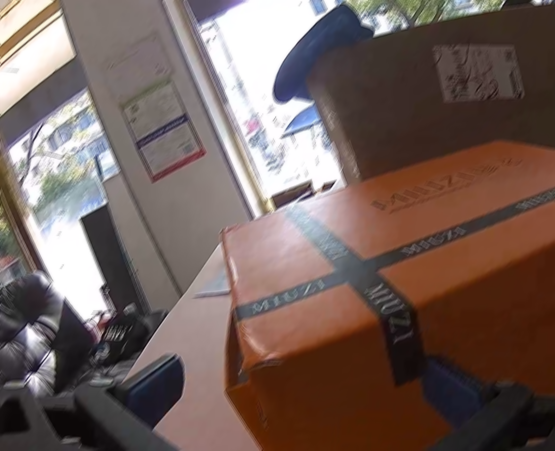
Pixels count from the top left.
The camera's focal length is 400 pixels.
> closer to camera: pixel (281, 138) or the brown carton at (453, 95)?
the brown carton at (453, 95)
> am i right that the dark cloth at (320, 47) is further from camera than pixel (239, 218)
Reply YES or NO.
NO
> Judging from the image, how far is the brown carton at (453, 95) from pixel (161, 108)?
around 1.51m
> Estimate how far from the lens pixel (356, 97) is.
around 0.47m
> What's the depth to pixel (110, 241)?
around 2.28m
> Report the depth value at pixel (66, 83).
around 2.87m
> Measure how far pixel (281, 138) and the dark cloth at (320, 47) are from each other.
around 3.37m
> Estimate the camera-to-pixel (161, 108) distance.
around 1.72m
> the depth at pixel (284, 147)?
around 3.79m
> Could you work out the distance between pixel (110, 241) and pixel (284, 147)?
around 2.04m
